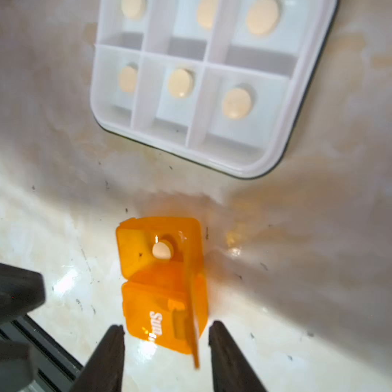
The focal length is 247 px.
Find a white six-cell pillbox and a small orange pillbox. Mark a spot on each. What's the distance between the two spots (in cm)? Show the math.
White six-cell pillbox: pixel (208, 59), depth ≈ 9.1 cm
Small orange pillbox: pixel (158, 302), depth ≈ 11.7 cm
Gap in the image plane ≈ 9.6 cm
Depth gap = 11.7 - 9.1 = 2.6 cm
Total distance = √(gap in the image plane² + depth gap²) = √(9.6² + 2.6²) = 9.9 cm
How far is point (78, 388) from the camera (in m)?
0.07
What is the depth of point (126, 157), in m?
0.14
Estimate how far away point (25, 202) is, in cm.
20.0
